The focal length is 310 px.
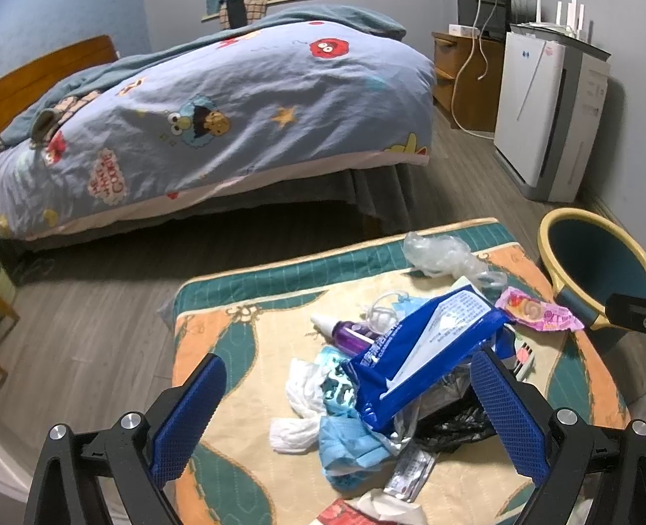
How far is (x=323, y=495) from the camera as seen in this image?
0.220 m

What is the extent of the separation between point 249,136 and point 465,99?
118.4 centimetres

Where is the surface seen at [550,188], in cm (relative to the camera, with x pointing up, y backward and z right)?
(26.7, -82.0, 78.1)

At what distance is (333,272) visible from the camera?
40.9 centimetres

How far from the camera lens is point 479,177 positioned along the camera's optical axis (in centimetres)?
99.1

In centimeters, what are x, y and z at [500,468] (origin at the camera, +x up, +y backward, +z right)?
(-19.7, -20.4, 16.4)

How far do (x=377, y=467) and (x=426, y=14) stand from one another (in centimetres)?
304.6

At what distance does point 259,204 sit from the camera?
27.78 inches

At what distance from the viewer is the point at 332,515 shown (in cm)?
19.5

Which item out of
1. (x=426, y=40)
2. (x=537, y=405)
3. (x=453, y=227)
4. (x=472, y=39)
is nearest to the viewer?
(x=537, y=405)

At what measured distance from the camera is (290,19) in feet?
1.976

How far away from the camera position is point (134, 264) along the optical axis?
2.803ft

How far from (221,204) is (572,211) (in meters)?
0.759

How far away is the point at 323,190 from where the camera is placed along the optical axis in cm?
65.4

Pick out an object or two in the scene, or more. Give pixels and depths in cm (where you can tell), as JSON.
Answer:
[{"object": "white air purifier", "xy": [548, 111], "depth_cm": 64.9}, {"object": "blue cartoon quilt", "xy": [211, 111], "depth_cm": 55.6}, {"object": "pink candy wrapper", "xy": [538, 314], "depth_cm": 30.0}, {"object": "clear crumpled bag", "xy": [444, 252]}, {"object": "blue plastic wrapper", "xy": [424, 344], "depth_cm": 22.5}]

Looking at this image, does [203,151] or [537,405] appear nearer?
[537,405]

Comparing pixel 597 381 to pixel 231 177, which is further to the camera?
pixel 231 177

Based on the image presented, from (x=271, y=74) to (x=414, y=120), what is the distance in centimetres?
29.0
